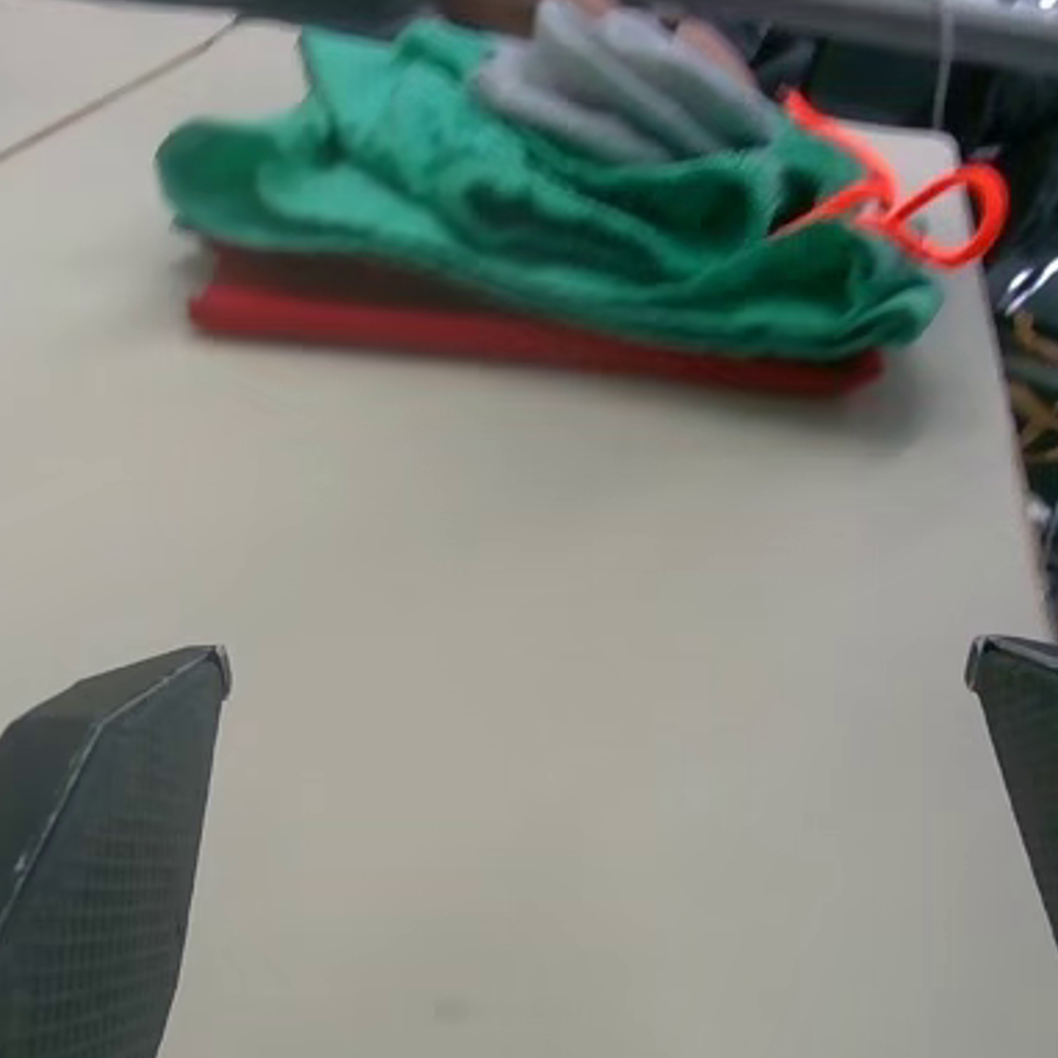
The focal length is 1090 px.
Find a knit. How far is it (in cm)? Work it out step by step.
Pixel: (389, 167)
Opposite edges: (272, 118), (925, 272)
Size in pixels = √((925 − 272)² + (272 − 118)²) = 671 px
Physical size ≈ 21.3 cm
Depth = focal length × physical size / size in pixels = 1090 × 21.3 / 671 = 34.6 cm
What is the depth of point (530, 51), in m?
0.41
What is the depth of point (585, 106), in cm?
39.2
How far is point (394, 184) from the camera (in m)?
0.36
